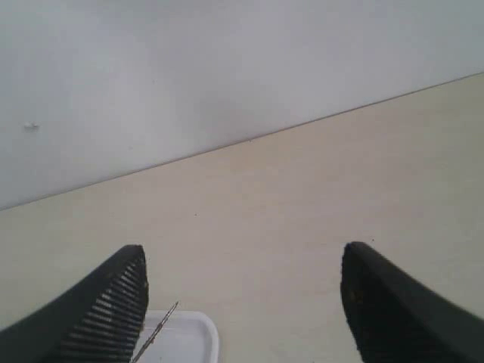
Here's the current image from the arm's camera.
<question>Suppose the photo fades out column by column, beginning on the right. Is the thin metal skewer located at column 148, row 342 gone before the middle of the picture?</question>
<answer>No</answer>
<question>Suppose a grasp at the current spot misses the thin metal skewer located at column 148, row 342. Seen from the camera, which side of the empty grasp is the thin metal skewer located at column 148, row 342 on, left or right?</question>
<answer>Left</answer>
